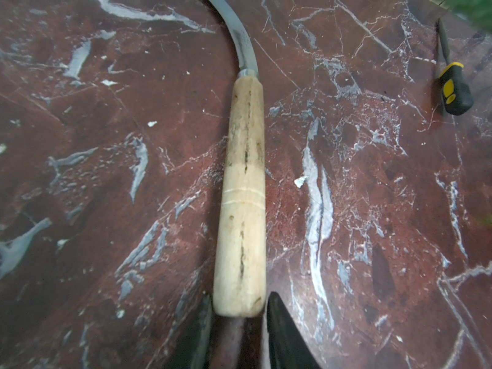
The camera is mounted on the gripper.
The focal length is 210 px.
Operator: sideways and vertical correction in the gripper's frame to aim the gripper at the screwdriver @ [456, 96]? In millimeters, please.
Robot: Move the gripper 193 mm to the right and 70 mm up.
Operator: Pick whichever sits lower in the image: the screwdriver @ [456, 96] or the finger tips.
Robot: The finger tips are lower in the image.
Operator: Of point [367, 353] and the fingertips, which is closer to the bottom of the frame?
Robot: Point [367, 353] is nearer the bottom of the frame than the fingertips.
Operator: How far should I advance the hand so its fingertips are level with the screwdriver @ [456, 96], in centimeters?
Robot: The screwdriver @ [456, 96]: 13.4 cm.
